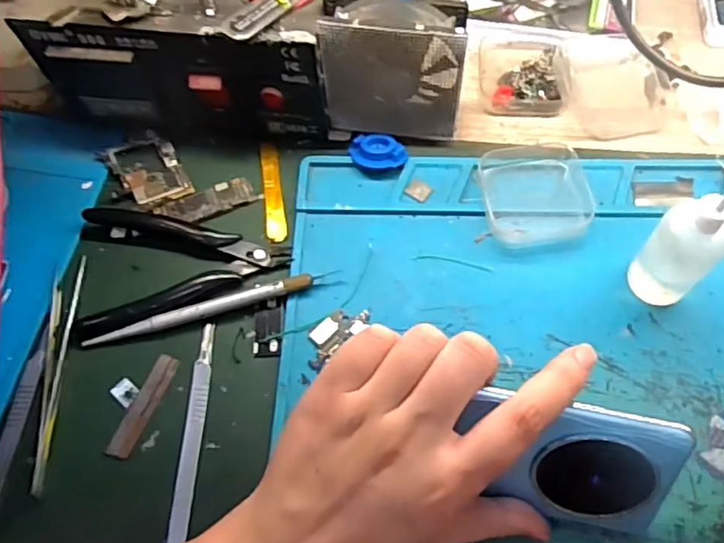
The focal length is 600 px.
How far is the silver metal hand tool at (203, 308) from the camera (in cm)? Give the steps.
Opposite edges: (85, 347), (324, 277)
True size across the view ≈ 14.3 cm
Apparent size = √((324 - 85)² + (347 - 277)²) = 249 px
Depth = focal length · true size / apparent size = 600 · 14.3 / 249 = 34.5 cm
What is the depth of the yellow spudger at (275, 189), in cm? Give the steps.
Opposite edges: (269, 144), (277, 243)
True size across the view ≈ 6.3 cm
Apparent size = √((277 - 269)² + (243 - 144)²) = 99 px
Depth = focal length · true size / apparent size = 600 · 6.3 / 99 = 38.2 cm
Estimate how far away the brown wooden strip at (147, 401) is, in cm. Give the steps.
Opposite edges: (171, 356), (115, 458)
True size across the view ≈ 6.3 cm
Apparent size = √((171 - 115)² + (458 - 356)²) = 116 px
Depth = focal length · true size / apparent size = 600 · 6.3 / 116 = 32.6 cm
